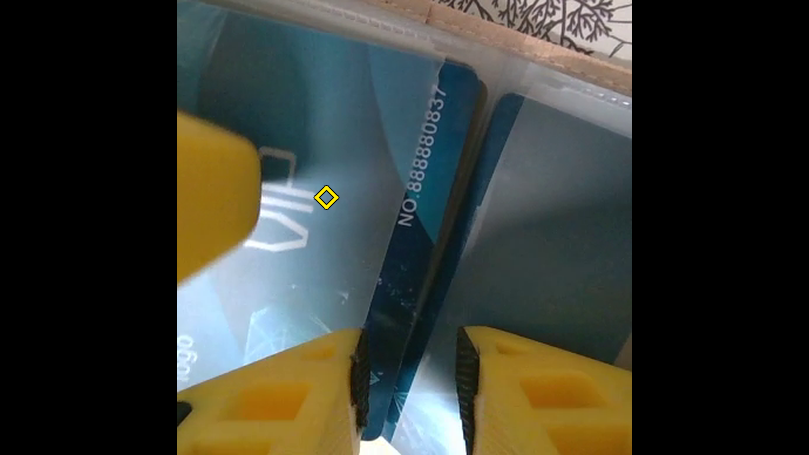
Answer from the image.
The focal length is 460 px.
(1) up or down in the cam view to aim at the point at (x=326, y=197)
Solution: up
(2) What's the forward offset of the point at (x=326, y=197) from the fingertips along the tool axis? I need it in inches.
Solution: 0.3
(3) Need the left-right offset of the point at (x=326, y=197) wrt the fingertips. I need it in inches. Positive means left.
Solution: 0.7
